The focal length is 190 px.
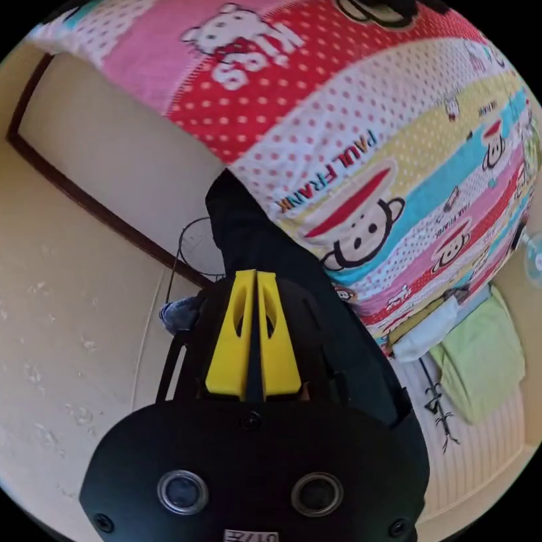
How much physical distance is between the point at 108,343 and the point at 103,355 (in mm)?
51

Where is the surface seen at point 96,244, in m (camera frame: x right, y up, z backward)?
(-0.767, 0.124, -0.593)

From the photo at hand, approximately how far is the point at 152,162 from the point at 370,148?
76.9cm

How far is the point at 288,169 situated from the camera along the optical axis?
215 millimetres

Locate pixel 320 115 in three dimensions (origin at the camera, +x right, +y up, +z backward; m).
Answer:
(0.059, 0.174, -0.164)

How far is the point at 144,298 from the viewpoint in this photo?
69.9 centimetres

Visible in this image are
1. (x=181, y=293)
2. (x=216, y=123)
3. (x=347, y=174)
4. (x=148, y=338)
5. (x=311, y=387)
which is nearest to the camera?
(x=311, y=387)

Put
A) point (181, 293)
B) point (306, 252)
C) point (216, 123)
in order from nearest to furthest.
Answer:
point (216, 123) < point (306, 252) < point (181, 293)

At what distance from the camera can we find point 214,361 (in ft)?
0.218

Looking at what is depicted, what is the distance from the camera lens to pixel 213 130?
0.176 m

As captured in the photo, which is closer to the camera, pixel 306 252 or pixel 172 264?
pixel 306 252

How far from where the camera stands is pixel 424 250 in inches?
14.63

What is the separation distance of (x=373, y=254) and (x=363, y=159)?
0.187 m

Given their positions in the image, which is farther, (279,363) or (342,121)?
(342,121)

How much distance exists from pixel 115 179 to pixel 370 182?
94.2cm

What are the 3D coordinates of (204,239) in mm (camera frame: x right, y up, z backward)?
(-325, 160, -877)

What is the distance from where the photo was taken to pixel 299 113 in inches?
6.40

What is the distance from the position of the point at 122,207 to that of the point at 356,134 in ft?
3.153

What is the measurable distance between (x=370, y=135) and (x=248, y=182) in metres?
0.183

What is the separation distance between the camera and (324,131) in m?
0.181

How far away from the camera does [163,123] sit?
0.488 meters

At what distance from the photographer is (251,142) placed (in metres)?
0.187

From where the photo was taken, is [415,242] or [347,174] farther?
[415,242]
